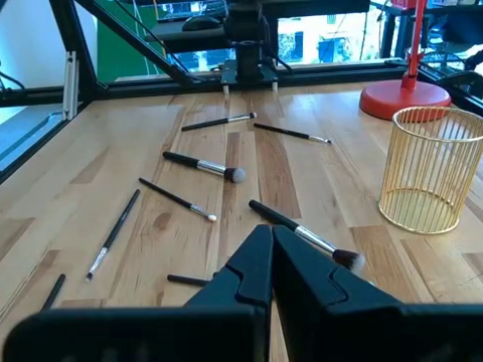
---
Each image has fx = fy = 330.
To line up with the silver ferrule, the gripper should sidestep right.
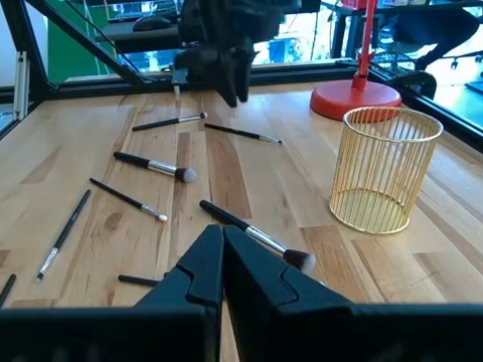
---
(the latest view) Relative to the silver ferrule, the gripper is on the right.
